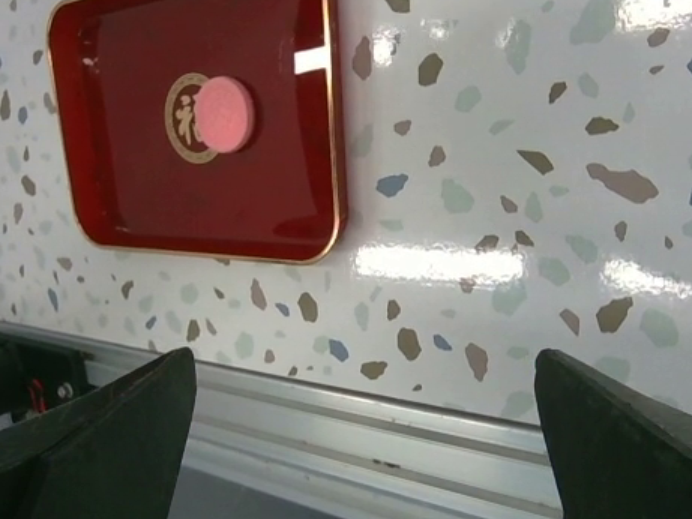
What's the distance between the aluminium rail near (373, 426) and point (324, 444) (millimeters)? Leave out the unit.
42
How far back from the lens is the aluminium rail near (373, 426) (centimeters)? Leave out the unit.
35.3
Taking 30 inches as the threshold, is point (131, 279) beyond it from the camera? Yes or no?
No.
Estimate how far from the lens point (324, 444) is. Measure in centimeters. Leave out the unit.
37.6
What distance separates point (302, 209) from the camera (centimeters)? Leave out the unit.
35.1
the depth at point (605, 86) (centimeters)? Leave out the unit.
25.1
